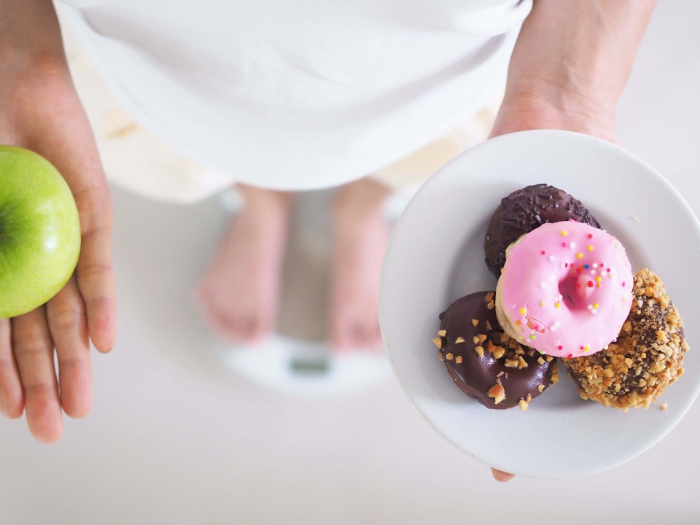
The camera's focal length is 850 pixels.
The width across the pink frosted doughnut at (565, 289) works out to 3 inches.
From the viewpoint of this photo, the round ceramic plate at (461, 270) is 17 inches away.
